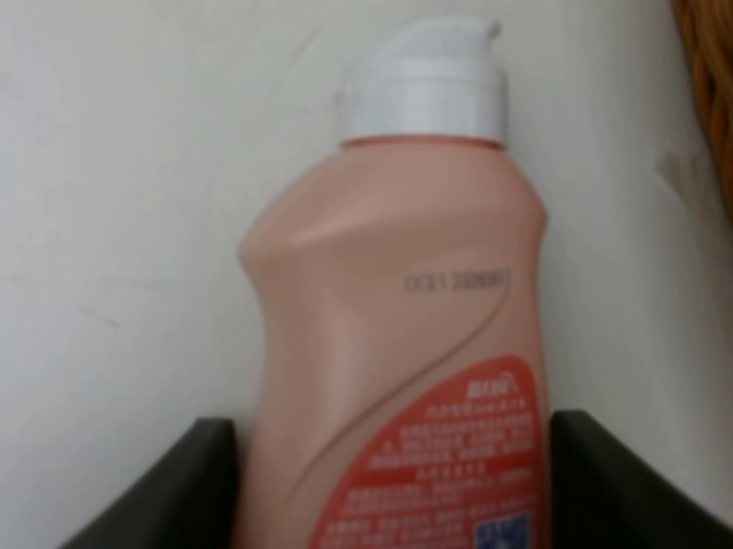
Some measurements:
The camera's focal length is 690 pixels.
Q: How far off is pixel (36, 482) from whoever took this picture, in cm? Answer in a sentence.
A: From the viewpoint of this photo, pixel (36, 482) is 11.5 centimetres away.
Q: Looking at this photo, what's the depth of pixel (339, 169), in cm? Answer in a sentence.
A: In camera coordinates, pixel (339, 169) has a depth of 10.4 centimetres.
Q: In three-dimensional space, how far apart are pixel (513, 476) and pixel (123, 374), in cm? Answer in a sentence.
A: Measured in 3D, the distance from pixel (513, 476) to pixel (123, 374) is 6.6 centimetres.
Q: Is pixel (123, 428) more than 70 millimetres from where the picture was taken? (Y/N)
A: Y
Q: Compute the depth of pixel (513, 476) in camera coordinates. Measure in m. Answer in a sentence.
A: Looking through the camera, pixel (513, 476) is about 0.100 metres away.
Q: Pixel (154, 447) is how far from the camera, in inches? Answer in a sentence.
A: The estimated depth of pixel (154, 447) from the camera is 4.7 inches.
